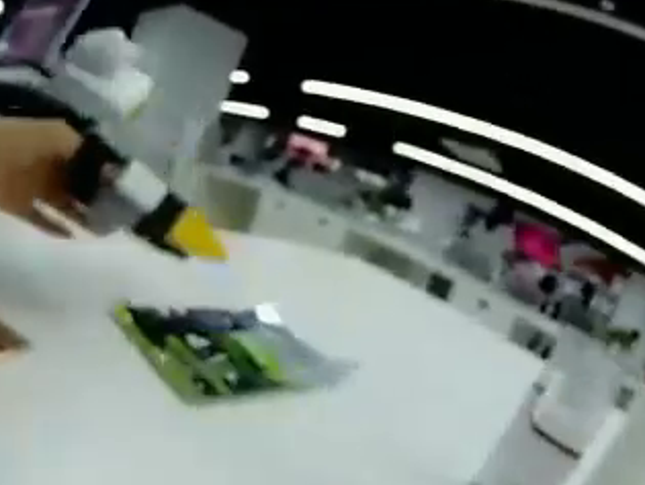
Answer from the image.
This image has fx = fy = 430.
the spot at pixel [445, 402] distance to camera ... 15.4 inches
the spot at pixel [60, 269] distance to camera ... 13.1 inches
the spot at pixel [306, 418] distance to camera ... 10.2 inches
